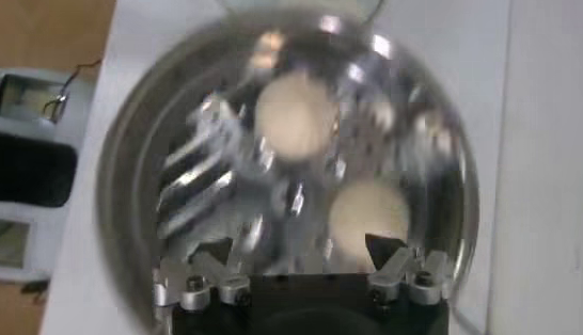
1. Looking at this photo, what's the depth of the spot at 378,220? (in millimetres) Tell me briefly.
It's roughly 304 mm from the lens.
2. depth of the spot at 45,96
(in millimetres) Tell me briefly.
1044 mm or so.
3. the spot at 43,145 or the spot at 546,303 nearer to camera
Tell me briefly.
The spot at 546,303 is nearer.
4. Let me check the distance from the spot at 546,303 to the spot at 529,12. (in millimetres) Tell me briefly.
The distance is about 452 mm.
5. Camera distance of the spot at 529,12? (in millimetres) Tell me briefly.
It's roughly 561 mm from the lens.
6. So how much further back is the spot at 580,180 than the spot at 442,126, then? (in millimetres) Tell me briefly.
Around 242 mm deeper.
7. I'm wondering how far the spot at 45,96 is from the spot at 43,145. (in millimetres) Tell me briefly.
My estimate is 247 mm.
